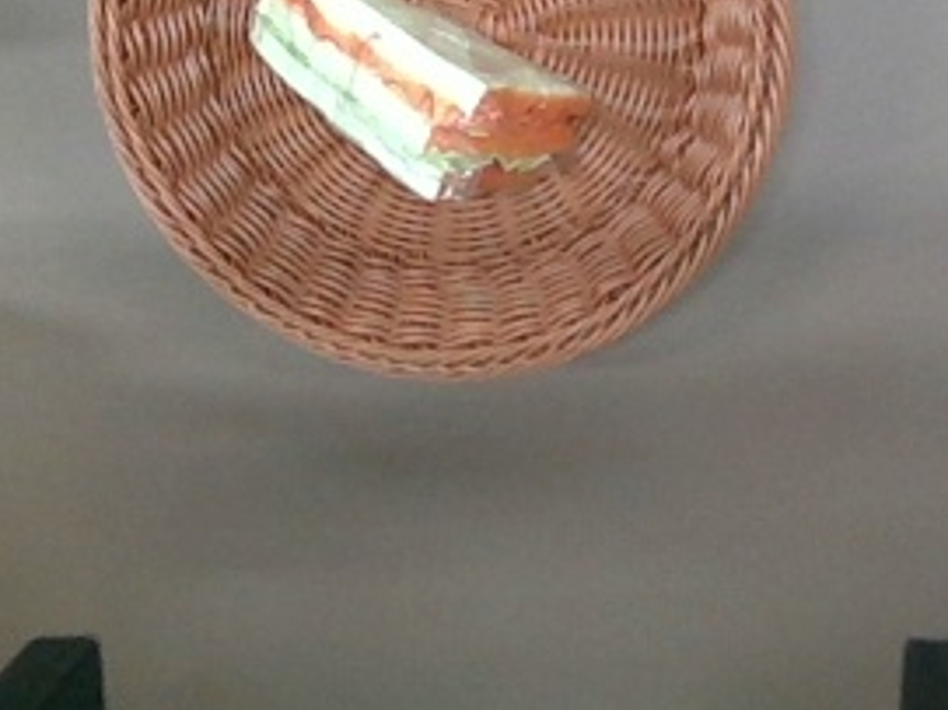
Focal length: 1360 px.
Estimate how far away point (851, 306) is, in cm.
64.5
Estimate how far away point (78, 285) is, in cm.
64.9
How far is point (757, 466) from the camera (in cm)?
66.5
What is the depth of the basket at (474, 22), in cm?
56.7
